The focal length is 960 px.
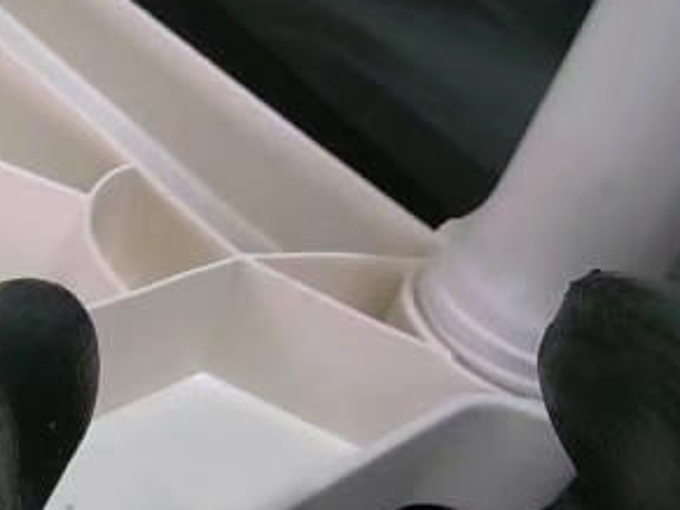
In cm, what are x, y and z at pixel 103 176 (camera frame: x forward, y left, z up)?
(22.4, 5.6, 1.9)

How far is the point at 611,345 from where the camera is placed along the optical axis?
0.092 m

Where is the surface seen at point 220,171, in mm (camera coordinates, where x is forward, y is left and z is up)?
(245, 31, 21)

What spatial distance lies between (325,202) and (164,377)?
6.5cm

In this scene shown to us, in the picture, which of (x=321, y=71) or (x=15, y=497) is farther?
(x=321, y=71)

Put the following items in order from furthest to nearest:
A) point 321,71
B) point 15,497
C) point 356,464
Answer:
1. point 321,71
2. point 356,464
3. point 15,497

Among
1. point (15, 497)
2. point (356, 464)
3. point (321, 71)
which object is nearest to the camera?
point (15, 497)

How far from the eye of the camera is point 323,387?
0.197 metres

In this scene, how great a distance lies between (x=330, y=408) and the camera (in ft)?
0.647

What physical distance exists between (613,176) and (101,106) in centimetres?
13.8

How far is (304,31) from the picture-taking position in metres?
0.325

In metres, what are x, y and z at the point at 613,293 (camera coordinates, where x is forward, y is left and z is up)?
(0.094, -0.026, -0.004)

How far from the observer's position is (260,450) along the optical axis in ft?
0.614

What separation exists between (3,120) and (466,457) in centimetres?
13.9

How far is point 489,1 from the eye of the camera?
416 mm

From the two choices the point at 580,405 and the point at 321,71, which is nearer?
the point at 580,405

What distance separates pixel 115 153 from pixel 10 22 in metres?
0.073

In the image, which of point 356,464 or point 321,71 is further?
point 321,71

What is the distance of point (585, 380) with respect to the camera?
9.6cm

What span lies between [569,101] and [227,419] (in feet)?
0.297

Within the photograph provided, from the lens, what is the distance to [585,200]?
187 mm

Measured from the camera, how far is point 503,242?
19.8 centimetres
